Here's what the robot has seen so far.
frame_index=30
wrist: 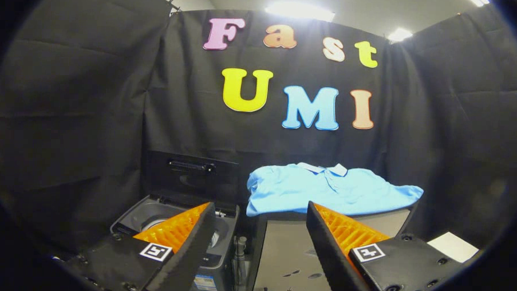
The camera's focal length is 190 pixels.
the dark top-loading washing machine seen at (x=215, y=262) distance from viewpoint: 40.3 cm
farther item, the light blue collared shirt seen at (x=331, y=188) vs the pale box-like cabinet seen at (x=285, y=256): the light blue collared shirt
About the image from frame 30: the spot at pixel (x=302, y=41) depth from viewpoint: 108.0 cm
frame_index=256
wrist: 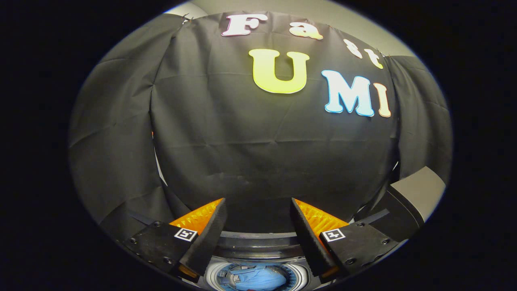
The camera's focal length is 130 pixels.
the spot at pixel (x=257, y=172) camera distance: 68.0 cm
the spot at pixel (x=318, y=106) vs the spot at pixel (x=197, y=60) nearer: the spot at pixel (x=197, y=60)
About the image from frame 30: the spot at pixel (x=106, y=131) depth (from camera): 72.0 cm
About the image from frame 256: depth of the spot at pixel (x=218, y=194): 64.0 cm
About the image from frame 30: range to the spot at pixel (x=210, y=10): 101.0 cm
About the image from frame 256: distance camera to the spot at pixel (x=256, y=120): 60.7 cm
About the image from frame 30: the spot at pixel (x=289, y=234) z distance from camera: 32.7 cm
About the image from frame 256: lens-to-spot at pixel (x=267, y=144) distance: 64.7 cm
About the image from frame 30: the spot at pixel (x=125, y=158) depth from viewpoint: 85.8 cm
